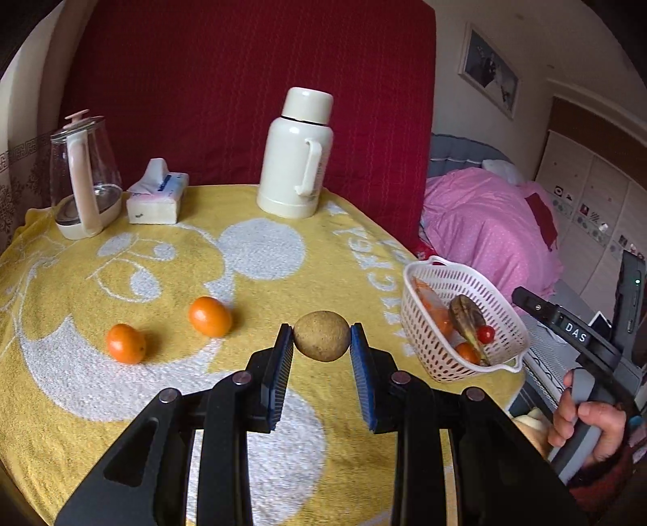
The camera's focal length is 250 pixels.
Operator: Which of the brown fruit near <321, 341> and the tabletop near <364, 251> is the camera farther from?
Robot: the tabletop
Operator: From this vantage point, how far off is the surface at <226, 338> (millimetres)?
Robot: 229 mm
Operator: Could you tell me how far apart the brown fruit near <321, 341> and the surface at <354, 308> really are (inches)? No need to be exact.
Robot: 8 in
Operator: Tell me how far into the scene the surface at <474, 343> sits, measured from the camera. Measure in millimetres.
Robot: 207 mm
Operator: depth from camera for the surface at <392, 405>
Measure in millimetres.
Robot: 69 mm
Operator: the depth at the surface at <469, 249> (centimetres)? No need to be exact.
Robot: 105 cm
